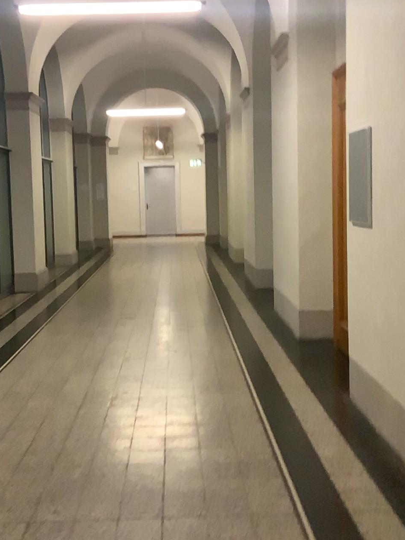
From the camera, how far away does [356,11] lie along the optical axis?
428 centimetres

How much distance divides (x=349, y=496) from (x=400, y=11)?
7.81 feet

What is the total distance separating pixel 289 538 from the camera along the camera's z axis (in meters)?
2.93

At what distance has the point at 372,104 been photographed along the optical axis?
3980mm

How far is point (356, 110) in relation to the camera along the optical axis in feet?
14.2

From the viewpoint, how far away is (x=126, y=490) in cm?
339

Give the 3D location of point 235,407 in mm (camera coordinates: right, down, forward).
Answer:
(216, 910, 4595)

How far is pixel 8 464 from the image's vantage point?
3707 mm

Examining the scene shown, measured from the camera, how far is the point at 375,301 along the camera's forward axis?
163 inches

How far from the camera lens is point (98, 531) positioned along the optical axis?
299cm

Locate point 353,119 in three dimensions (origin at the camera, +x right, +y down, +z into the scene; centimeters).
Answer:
(98, -98, 440)

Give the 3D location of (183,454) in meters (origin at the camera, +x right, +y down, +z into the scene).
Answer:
(-0.10, 1.02, 3.82)

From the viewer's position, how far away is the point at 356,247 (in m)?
4.61
